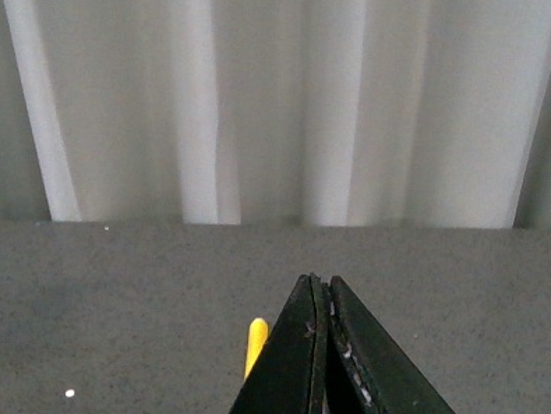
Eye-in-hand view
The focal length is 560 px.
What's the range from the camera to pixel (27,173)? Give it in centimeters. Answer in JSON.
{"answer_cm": 65.4}
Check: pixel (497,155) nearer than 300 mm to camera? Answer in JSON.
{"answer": false}
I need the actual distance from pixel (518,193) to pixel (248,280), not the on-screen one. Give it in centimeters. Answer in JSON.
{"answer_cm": 31.1}
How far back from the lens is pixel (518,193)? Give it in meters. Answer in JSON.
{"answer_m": 0.615}
